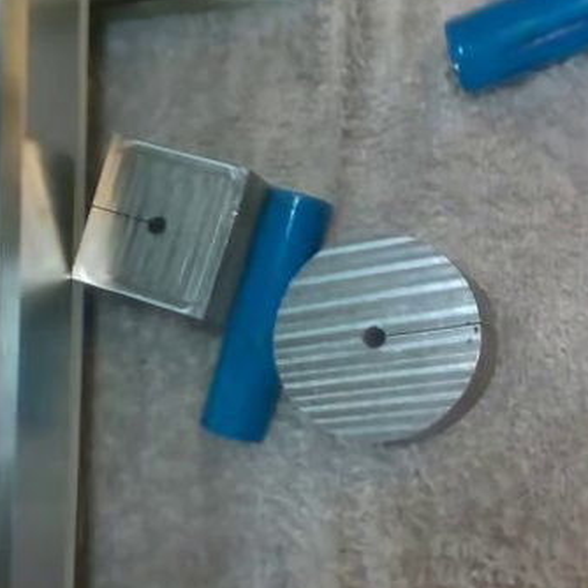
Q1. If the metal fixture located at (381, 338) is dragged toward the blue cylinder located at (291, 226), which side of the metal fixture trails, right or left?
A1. right

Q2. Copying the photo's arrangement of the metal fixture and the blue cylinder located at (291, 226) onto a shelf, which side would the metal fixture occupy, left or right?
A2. right

